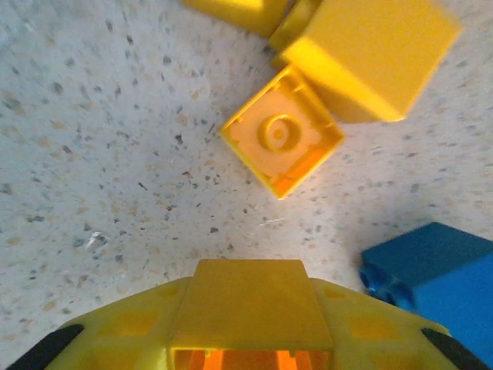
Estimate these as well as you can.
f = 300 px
Question: If a cursor moved straight across the picture from left to right, would it pass the blue lego at pixel column 432, row 271 before the yellow lego at pixel column 283, row 134?
Answer: no

Question: Treating the image as a 2D array with row 0 at the bottom, is the bigger yellow block at pixel column 370, row 54 in a higher-numbered row than the blue lego at pixel column 432, row 271?
Answer: yes

Question: Is the yellow lego at pixel column 283, row 134's pixel column index in the image lower than the bigger yellow block at pixel column 370, row 54's?
Answer: yes

Question: After giving the photo a quarter turn to the right, is the gripper above or below the blue lego at pixel column 432, row 271?
Answer: above

Question: If the image is revealed gradually from the bottom up, which of the blue lego at pixel column 432, row 271 or the bigger yellow block at pixel column 370, row 54 appears first?
Answer: the blue lego

